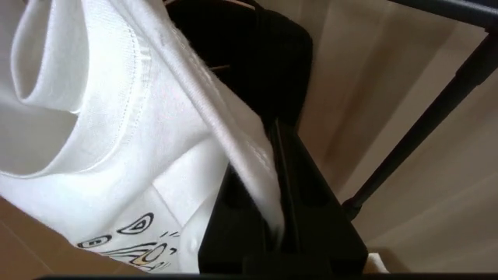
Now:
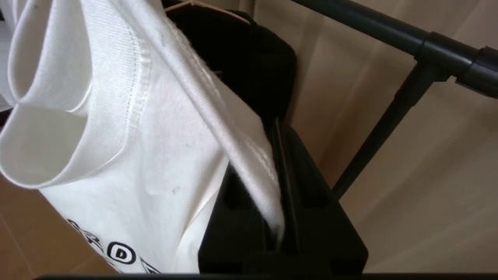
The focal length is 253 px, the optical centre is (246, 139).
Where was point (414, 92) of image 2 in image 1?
[482, 68]
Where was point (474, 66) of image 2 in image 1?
out of view
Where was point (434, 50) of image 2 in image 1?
out of view
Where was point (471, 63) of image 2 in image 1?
out of view
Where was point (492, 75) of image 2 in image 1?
out of view
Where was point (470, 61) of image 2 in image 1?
out of view
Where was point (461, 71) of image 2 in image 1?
out of view
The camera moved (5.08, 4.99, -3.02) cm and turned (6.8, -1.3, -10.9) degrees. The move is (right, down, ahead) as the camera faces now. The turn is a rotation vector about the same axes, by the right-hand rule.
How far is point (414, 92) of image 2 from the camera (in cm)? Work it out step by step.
In image 1: (482, 68)
Lens distortion: too large to triangulate
Depth by eye ~ 24.2 cm
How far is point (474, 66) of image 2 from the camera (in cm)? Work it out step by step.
In image 1: out of view, so can't triangulate
Depth by eye ~ 19.9 cm
